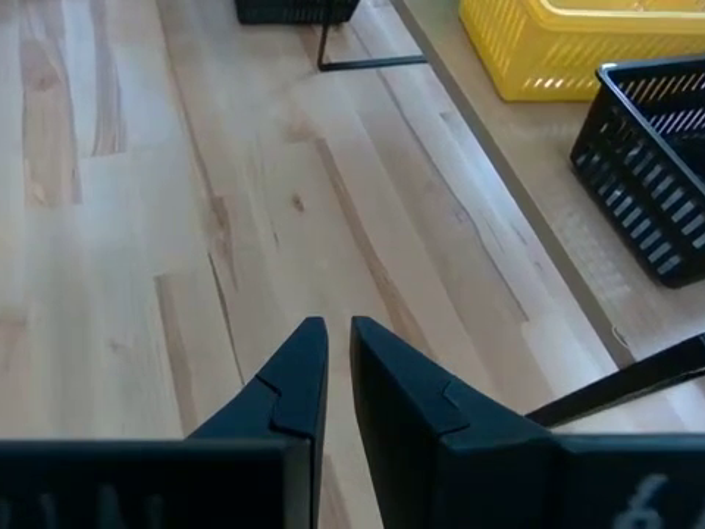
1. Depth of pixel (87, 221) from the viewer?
about 36.2 cm
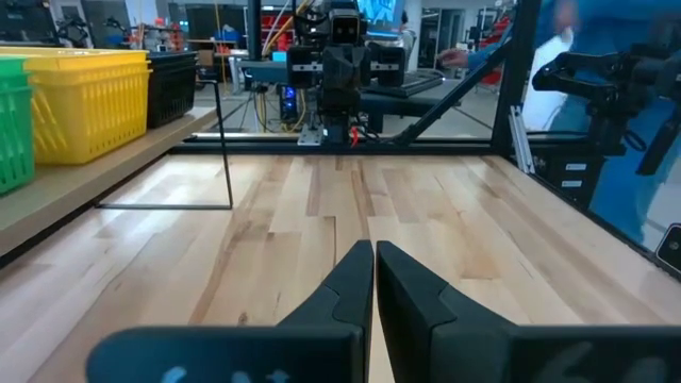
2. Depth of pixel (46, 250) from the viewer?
about 33.8 cm
